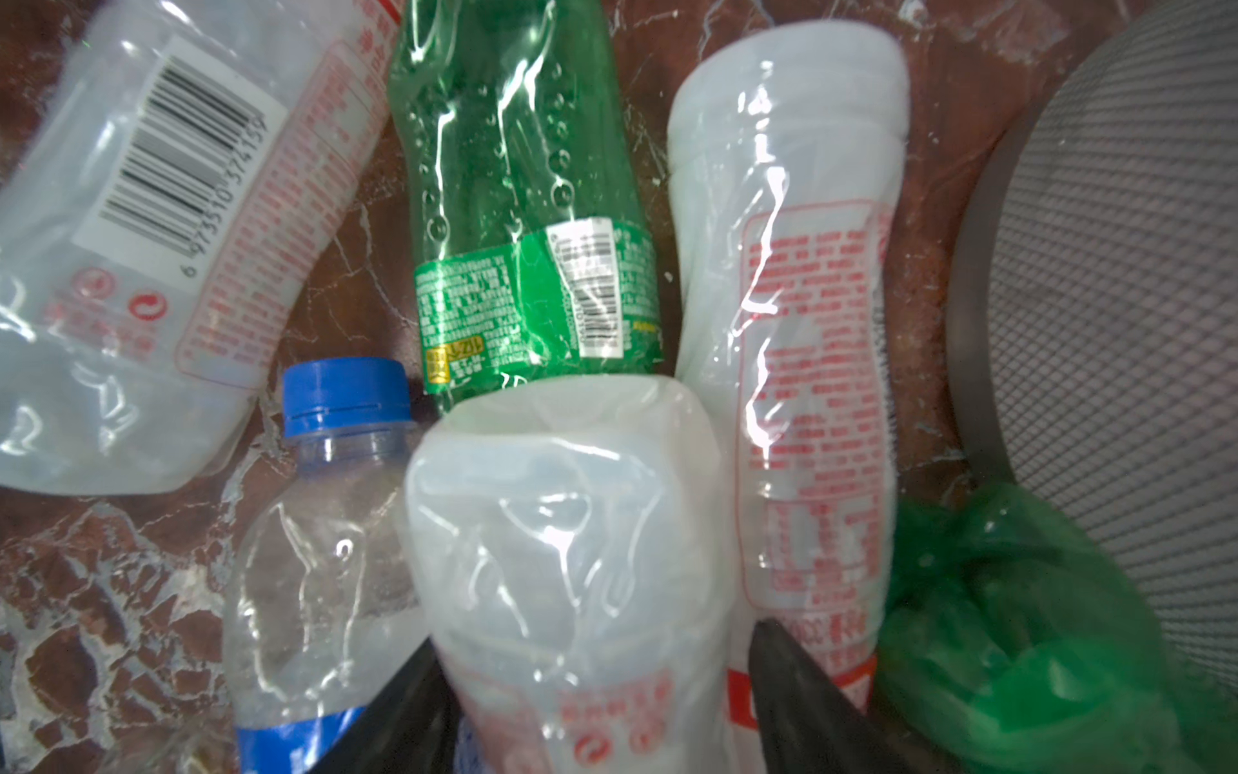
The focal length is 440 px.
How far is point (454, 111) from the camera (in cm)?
10.4
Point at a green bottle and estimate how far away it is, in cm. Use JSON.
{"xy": [535, 275], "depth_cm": 10.6}
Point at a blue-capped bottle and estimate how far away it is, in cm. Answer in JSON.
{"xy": [324, 624], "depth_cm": 9.4}
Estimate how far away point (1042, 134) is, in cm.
13.3
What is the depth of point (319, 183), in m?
0.118
